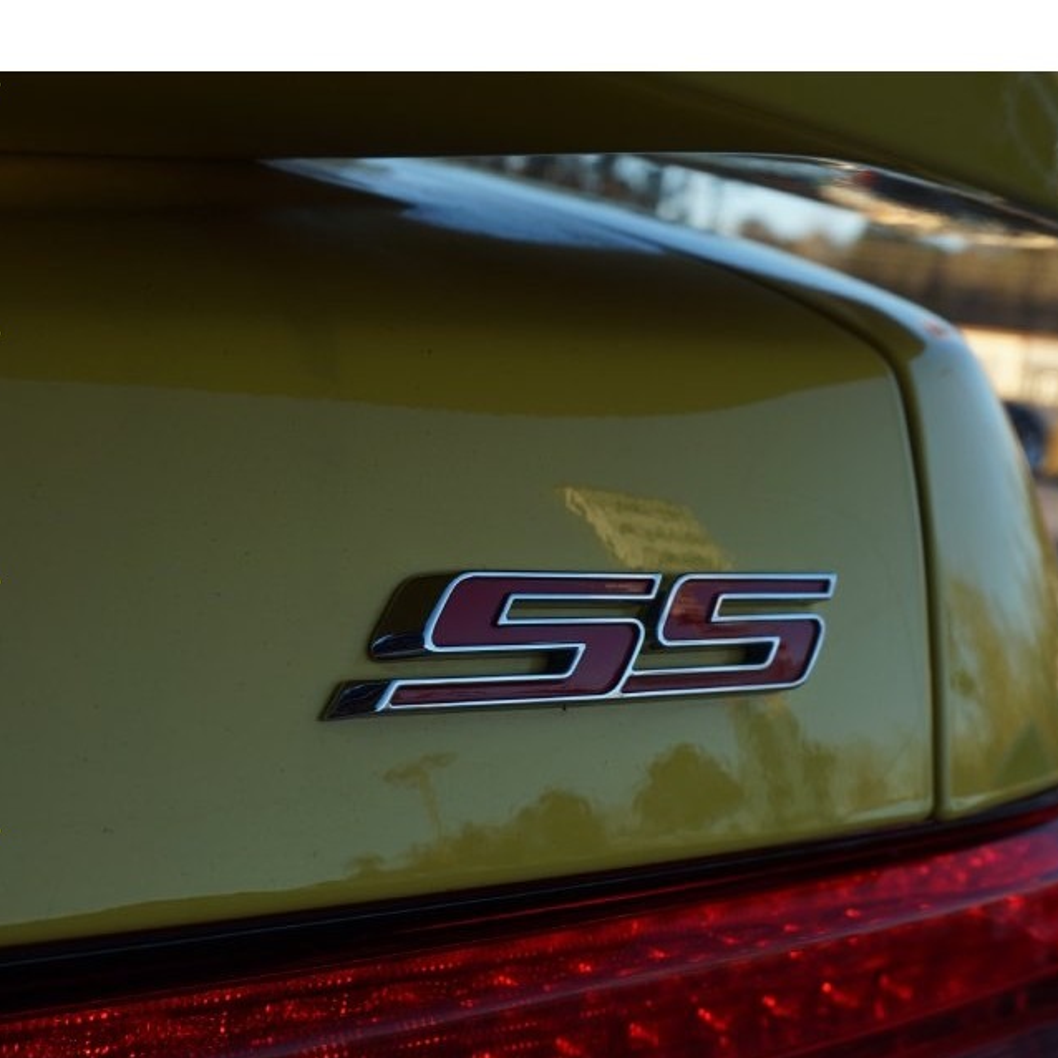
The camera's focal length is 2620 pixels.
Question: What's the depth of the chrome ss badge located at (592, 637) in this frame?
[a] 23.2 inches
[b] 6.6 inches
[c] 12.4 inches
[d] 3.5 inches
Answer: [a]

